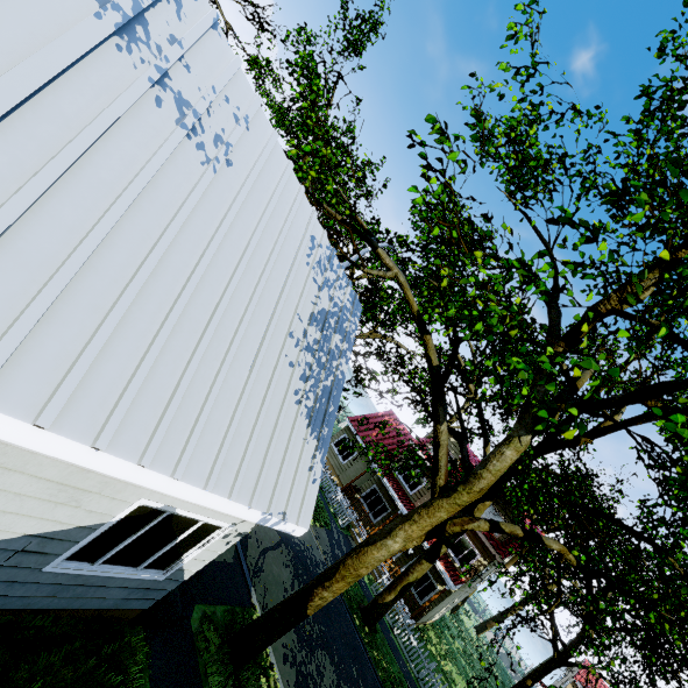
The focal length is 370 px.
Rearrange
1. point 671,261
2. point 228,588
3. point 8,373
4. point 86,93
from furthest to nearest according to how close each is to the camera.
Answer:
point 228,588 > point 671,261 > point 86,93 > point 8,373

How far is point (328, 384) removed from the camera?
7.24 m

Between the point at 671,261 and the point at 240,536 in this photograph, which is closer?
the point at 240,536

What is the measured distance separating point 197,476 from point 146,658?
15.0 feet

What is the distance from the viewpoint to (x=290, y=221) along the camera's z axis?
5889mm

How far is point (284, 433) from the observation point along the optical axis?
5.84 metres

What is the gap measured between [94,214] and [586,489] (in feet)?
69.6

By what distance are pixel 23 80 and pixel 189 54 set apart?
79.7 inches

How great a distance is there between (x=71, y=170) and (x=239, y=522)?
17.6 feet

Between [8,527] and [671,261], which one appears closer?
[8,527]

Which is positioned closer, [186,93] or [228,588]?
[186,93]

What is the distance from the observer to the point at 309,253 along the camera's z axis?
257 inches

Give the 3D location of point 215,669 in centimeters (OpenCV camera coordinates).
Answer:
(-241, 615, 731)

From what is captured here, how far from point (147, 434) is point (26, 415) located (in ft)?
3.43

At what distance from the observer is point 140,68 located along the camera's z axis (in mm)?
3550

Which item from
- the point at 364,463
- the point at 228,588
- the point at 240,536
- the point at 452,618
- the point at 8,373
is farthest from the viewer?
the point at 452,618

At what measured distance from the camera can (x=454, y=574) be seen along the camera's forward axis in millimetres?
20699

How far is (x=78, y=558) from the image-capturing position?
16.0 ft

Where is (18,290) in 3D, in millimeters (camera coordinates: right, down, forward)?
(-2321, -387, 2710)

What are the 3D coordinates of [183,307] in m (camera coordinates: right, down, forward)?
(-1.70, -0.39, 3.98)

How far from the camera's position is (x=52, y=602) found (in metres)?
5.11

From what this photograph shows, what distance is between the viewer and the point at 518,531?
28.2 feet

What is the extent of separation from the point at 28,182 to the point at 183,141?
5.74 feet
